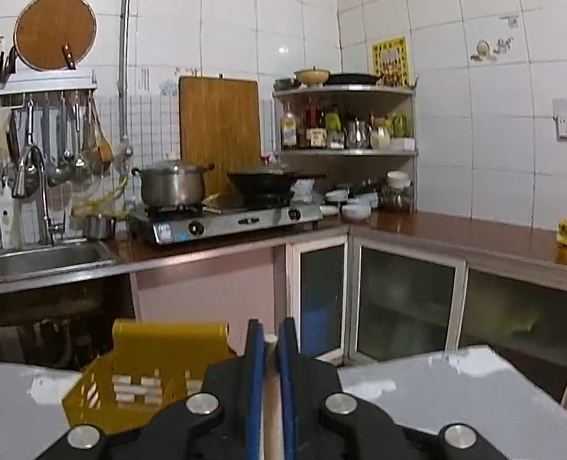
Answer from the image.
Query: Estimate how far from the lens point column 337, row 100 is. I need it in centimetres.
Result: around 198.8 centimetres
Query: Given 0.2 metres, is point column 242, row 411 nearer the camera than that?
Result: yes
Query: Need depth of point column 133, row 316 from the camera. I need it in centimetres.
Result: around 112.6 centimetres
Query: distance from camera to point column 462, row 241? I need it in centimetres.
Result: around 126.8 centimetres
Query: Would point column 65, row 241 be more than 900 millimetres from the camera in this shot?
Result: yes
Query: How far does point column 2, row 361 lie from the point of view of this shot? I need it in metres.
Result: around 1.249 metres
